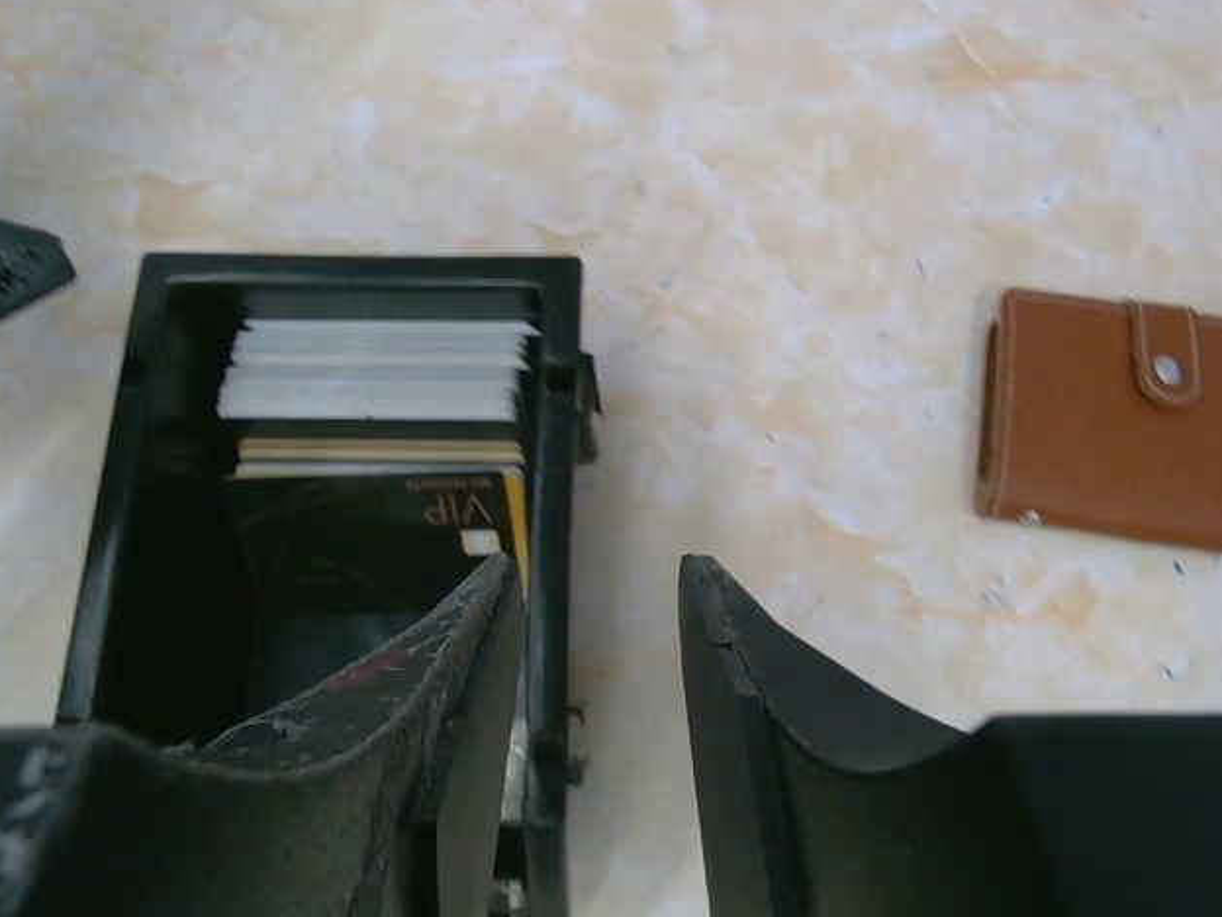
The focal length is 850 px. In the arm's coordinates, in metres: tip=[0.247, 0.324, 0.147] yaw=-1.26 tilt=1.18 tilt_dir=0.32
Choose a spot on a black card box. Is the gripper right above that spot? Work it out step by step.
Black card box: at (165, 602)
Where the gripper would land: (619, 639)
Gap right in the image ≈ -0.121 m
Gap up in the image ≈ 0.004 m
Image right, in the arm's axes = (cos(yaw), sin(yaw)) = (cos(-1.26), sin(-1.26)) = (0.306, -0.952)
Image up, in the arm's axes = (-sin(yaw), cos(yaw)) = (0.952, 0.306)
Move = gap right * image right + gap up * image up = -0.121 * (0.306, -0.952) + 0.004 * (0.952, 0.306) = (-0.033, 0.116) m
Goal = tip + move = (0.247, 0.324) + (-0.033, 0.116) = (0.214, 0.440) m
Distance to move = sqrt((-0.033)^2 + 0.116^2) = 0.121 m
Lined up (within 0.02 m)? 0.121 >= 0.02, so no
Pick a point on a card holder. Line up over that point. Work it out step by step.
Card holder: at (1152, 398)
Where the gripper would land: (619, 639)
Gap right in the image ≈ 0.172 m
Gap up in the image ≈ 0.073 m
Image right, in the arm's axes = (cos(yaw), sin(yaw)) = (cos(-1.26), sin(-1.26)) = (0.306, -0.952)
Image up, in the arm's axes = (-sin(yaw), cos(yaw)) = (0.952, 0.306)
Move = gap right * image right + gap up * image up = 0.172 * (0.306, -0.952) + 0.073 * (0.952, 0.306) = (0.122, -0.141) m
Goal = tip + move = (0.247, 0.324) + (0.122, -0.141) = (0.369, 0.183) m
Distance to move = sqrt(0.122^2 + (-0.141)^2) = 0.186 m
Lined up before moving (within 0.02 m)? 0.186 >= 0.02, so no
